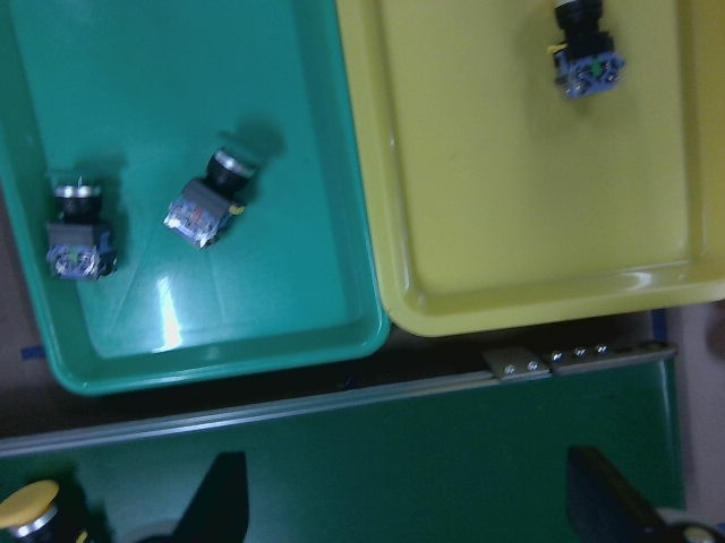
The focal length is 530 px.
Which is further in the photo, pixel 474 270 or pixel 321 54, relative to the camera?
pixel 474 270

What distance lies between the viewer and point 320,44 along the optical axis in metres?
0.355

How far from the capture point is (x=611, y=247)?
1.250 ft

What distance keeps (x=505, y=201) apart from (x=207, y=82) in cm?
22.6

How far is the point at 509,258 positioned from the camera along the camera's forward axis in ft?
1.260

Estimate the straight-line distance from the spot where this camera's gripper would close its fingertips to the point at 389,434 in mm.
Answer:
187

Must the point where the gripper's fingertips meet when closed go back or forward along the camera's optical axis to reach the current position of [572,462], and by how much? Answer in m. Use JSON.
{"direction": "back", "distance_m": 0.019}

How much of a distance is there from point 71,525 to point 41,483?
0.035m

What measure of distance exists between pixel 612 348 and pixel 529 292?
0.067 meters

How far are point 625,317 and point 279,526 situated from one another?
0.289 m

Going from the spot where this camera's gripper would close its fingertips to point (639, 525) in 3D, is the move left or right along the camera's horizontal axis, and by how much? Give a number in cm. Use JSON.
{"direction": "right", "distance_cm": 4.5}

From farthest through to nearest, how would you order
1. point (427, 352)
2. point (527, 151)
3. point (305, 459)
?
point (427, 352)
point (527, 151)
point (305, 459)

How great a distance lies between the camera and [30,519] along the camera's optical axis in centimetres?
33.8

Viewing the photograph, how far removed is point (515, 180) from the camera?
374 millimetres

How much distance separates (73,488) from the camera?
1.162 feet

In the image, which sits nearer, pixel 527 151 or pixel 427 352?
pixel 527 151

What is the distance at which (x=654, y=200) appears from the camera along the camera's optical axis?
37.4cm

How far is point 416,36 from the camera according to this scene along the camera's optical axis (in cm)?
35.9

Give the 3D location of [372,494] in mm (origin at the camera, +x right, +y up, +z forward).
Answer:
(5, -148, 349)

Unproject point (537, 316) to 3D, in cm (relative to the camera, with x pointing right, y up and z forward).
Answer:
(11.9, -3.1, 36.3)

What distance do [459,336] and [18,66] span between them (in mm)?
370

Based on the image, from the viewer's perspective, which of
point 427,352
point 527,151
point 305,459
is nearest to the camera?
point 305,459

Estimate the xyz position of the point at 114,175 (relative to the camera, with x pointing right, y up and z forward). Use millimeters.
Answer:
(-181, 69, 381)

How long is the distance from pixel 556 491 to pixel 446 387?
0.102 metres

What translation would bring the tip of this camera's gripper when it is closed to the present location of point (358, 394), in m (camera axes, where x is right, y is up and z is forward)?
(-0.016, -0.023, 0.188)

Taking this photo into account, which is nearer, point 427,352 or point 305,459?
point 305,459

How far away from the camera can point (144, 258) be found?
391 millimetres
